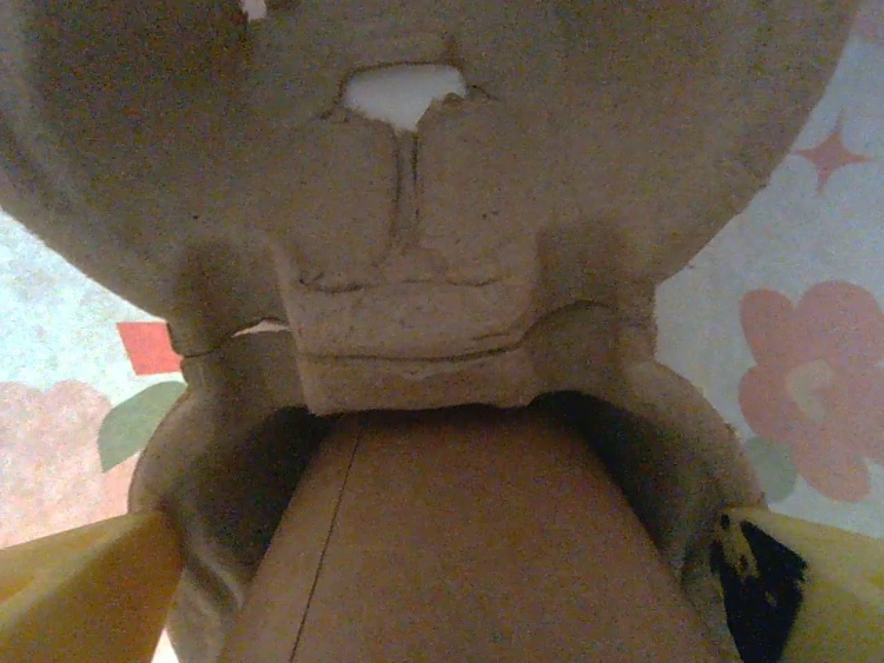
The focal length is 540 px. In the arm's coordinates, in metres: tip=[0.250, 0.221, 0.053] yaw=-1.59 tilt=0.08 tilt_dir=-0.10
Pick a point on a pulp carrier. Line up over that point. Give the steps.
Pulp carrier: pixel (415, 318)
Where the gripper would land: (441, 413)
Error right in the image ≈ -0.005 m
Error up in the image ≈ 0.039 m
Image right, in the arm's axes = (cos(yaw), sin(yaw)) = (cos(-1.59), sin(-1.59)) = (-0.019, -1.000)
Image up, in the arm's axes = (-sin(yaw), cos(yaw)) = (1.000, -0.019)
Move = error right · image right + error up · image up = -0.005 · (-0.019, -1.000) + 0.039 · (1.000, -0.019) = (0.039, 0.004) m
Goal = tip + move = (0.250, 0.221) + (0.039, 0.004) = (0.289, 0.225) m
Distance to move = √(0.039² + 0.004²) = 0.039 m
Lined up before the move (within 0.02 m)? 0.039 ≥ 0.02, so no
